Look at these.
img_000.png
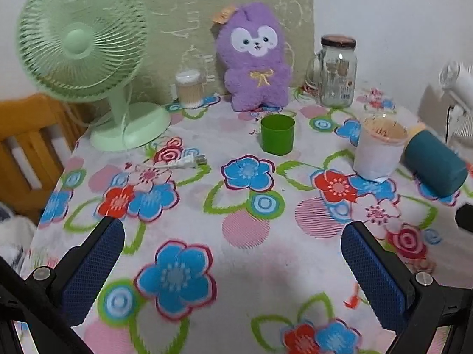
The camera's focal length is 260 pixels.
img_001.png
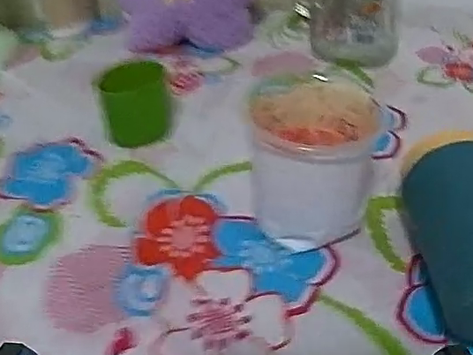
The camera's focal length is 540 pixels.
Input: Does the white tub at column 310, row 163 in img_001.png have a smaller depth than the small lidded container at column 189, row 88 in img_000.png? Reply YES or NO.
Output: YES
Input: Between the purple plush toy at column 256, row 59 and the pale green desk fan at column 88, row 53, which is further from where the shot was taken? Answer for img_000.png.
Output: The purple plush toy
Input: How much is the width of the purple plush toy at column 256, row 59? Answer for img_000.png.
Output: Around 13.1 centimetres
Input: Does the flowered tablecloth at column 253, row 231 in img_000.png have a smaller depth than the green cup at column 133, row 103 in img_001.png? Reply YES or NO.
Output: YES
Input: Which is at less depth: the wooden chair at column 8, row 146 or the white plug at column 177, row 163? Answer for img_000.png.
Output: The white plug
